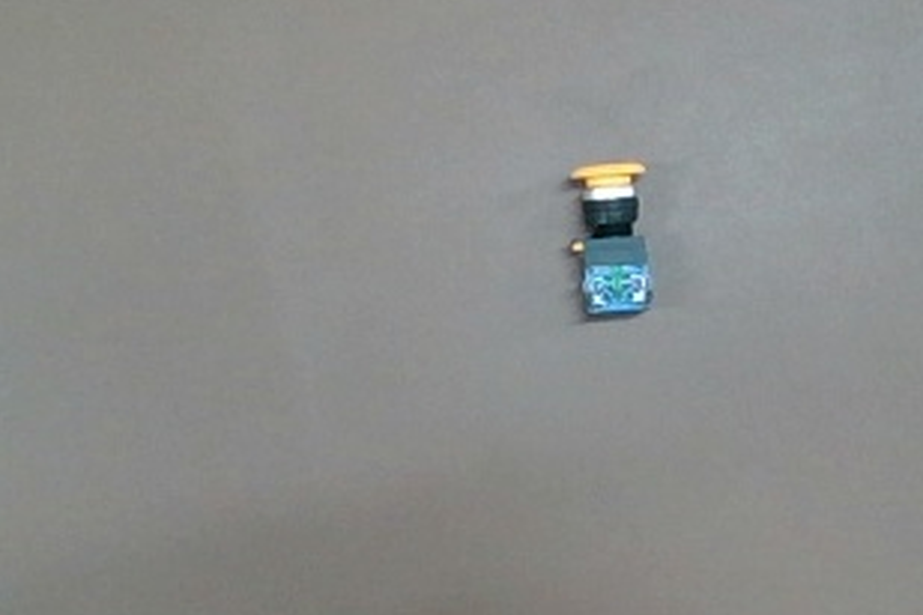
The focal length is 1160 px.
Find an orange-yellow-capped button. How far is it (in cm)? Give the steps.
Pixel: (613, 246)
Edge pixels: (604, 166), (617, 315)
Size in pixels = √((617 - 604)² + (315 - 166)²) = 150 px
Actual size ≈ 7.6 cm
Distance = focal length · actual size / size in pixels = 1160 · 7.6 / 150 = 58.8 cm
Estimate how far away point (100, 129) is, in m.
0.615
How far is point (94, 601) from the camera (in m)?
0.638
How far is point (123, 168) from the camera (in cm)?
61.7
